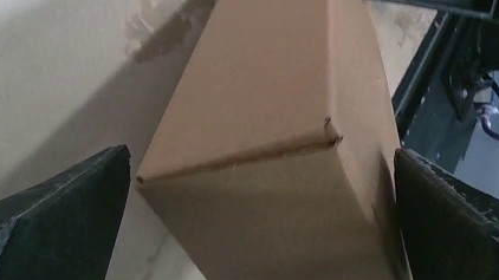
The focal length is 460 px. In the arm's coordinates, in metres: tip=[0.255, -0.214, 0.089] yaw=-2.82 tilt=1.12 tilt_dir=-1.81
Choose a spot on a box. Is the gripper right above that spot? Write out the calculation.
Box: at (265, 173)
Going straight down, the gripper lands at: (258, 155)
Gap right in the image ≈ -0.034 m
Gap up in the image ≈ 0.003 m
Image right, in the arm's axes = (cos(yaw), sin(yaw)) = (cos(-2.82), sin(-2.82)) = (-0.949, -0.316)
Image up, in the arm's axes = (-sin(yaw), cos(yaw)) = (0.316, -0.949)
Move = gap right × image right + gap up × image up = -0.034 × (-0.949, -0.316) + 0.003 × (0.316, -0.949) = (0.033, 0.008) m
New position = tip + move = (0.255, -0.214) + (0.033, 0.008) = (0.288, -0.206) m
Distance to move = √(0.033² + 0.008²) = 0.034 m
Lined up (within 0.02 m)? 0.034 ≥ 0.02, so no
